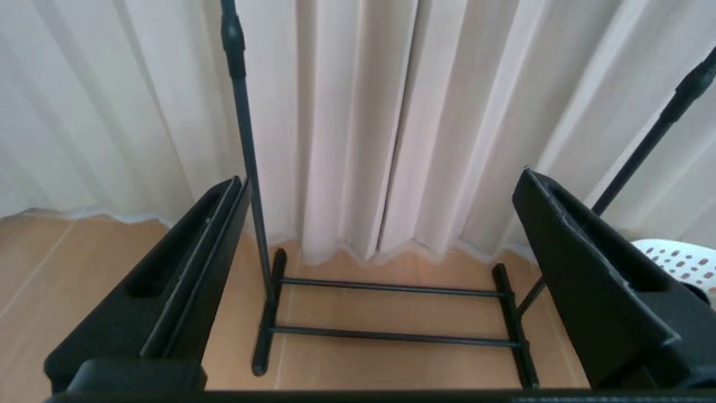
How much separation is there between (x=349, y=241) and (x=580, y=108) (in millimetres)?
800

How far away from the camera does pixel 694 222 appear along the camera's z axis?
1198mm

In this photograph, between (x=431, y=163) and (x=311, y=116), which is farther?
(x=431, y=163)

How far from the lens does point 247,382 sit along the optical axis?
0.981 meters

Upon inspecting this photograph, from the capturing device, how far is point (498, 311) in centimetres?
117.7

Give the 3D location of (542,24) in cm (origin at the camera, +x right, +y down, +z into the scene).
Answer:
(41.2, -39.3, 79.9)

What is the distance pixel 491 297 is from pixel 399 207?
1.435 ft

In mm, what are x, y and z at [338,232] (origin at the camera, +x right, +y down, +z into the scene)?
(-59, 106, 1284)

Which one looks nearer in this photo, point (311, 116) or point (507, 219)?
point (311, 116)

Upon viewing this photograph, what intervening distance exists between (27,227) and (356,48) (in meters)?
1.337

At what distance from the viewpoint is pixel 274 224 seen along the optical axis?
4.057 feet

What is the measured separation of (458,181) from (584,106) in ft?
1.202

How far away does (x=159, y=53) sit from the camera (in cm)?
83.7

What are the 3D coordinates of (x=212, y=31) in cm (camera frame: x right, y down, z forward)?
(-31.9, -37.9, 80.8)

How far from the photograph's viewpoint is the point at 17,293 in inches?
43.64

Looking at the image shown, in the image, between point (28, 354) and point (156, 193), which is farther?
point (156, 193)

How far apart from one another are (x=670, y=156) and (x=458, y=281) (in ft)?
2.304

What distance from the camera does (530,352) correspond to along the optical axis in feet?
3.563

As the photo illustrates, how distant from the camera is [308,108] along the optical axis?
885 millimetres

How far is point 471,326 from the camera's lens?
113.4 centimetres

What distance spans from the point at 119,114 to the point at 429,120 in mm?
846
